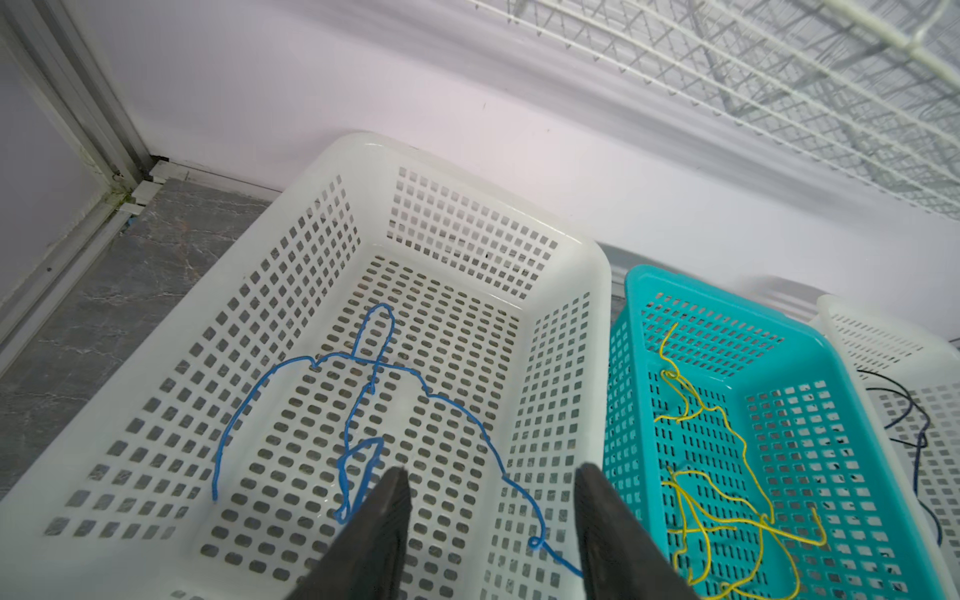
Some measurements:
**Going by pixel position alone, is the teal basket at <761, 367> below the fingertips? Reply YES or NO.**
NO.

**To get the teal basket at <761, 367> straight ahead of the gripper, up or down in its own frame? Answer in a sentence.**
In the end effector's frame, the vertical direction toward the teal basket at <761, 367> is down.

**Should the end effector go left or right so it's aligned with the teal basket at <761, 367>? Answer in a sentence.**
In this image, the teal basket at <761, 367> sits on the gripper's right.

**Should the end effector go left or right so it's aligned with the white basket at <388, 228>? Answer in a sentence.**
In this image, the white basket at <388, 228> sits on the gripper's left.

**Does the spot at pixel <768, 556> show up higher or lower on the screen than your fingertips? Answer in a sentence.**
The spot at pixel <768, 556> is lower in the image.

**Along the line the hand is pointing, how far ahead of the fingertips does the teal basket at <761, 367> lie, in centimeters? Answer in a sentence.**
Counting only the direction the gripper points, the teal basket at <761, 367> is ahead of the jaw tips by 25.4 centimeters.

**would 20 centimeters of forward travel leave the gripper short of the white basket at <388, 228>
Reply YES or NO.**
YES

